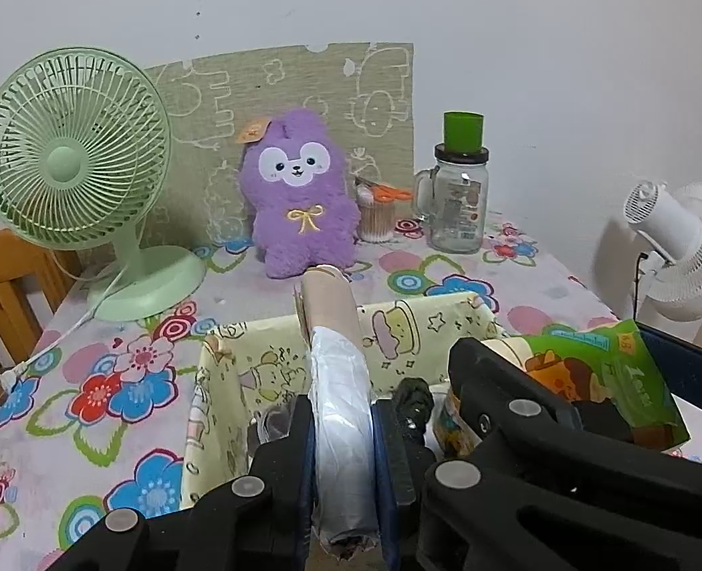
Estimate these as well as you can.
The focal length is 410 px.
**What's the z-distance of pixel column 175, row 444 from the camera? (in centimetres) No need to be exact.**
30 centimetres

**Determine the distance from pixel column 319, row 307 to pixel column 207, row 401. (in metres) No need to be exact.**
0.13 metres

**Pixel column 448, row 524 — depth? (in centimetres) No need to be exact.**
6 centimetres

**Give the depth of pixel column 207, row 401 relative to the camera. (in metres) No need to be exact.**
0.22 metres

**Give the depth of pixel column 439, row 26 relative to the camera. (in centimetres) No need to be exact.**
52 centimetres

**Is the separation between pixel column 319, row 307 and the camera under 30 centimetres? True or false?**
True

